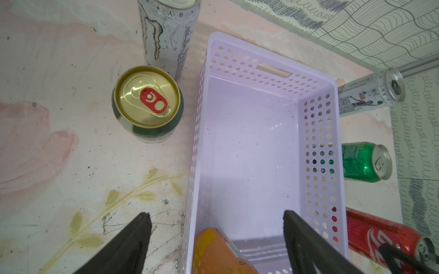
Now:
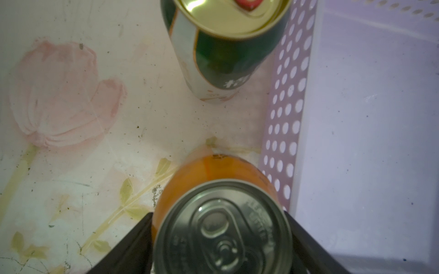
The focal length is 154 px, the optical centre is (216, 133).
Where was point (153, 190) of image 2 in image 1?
[103, 218]
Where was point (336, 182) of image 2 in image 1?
[243, 189]
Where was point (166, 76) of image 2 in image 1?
[114, 126]
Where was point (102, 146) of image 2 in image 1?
[52, 187]
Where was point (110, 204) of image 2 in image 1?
[60, 238]
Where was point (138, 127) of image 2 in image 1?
[89, 167]
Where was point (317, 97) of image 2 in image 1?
[227, 134]
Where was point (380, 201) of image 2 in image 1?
[271, 197]
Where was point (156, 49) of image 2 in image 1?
[106, 105]
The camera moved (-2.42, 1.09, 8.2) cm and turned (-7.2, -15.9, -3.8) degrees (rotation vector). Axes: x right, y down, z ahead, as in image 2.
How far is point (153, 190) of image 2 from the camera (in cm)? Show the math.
In image 1: (103, 218)
Lens distortion: small, but non-square pixels can throw off triangulation
Depth by eye ≈ 16.8 cm
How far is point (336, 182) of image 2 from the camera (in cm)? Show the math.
In image 1: (243, 189)
Lens distortion: small
Without the rotation = (243, 189) rotated by (7.2, 15.9, 3.8) degrees = (285, 175)
Disparity in x = 285 - 336 = -51 px
Pixels from centre = 285 - 216 = 69 px
Depth = (focal length * move right - pixels from centre * move ahead) / disparity = (154 * (-2.42) - 69 * 8.2) / (-51) = (-372.68 - 565.8) / (-51) = -938.48 / (-51) = 18.4 cm
